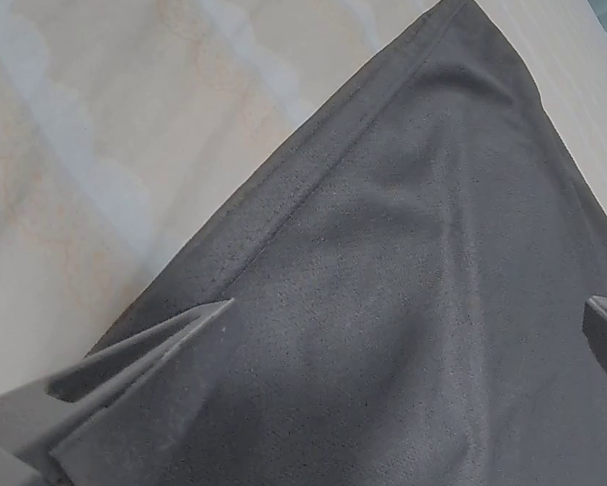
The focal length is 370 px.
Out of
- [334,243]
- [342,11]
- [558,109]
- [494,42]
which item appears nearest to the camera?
[334,243]

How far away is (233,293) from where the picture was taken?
0.410ft

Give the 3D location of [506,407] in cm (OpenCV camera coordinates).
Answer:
(10.0, 9.3, 18.1)

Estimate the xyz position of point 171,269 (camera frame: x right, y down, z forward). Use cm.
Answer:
(-4.0, 0.9, 11.7)

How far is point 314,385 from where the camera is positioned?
13.4 cm

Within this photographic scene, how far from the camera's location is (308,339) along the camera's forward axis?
0.14 meters

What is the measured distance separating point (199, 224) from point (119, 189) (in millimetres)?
27

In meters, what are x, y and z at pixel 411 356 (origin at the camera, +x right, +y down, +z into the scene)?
(0.043, 0.049, 0.157)

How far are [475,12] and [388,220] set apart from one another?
0.20 meters

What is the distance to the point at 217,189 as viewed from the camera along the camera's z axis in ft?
0.42

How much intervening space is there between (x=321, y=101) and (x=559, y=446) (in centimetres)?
25.3

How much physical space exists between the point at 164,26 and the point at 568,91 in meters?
0.45

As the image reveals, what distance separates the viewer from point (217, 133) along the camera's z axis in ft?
0.43

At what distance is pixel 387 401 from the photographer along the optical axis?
147 millimetres

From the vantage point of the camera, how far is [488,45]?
8.96 inches

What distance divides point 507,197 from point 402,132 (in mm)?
94

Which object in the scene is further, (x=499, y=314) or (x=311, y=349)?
(x=499, y=314)

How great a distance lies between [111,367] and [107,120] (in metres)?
0.07

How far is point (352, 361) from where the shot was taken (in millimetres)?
142

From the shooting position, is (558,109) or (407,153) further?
(558,109)

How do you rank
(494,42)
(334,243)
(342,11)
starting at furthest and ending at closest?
(494,42) > (342,11) > (334,243)

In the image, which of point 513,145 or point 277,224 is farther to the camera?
point 513,145

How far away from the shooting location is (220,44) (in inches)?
5.31
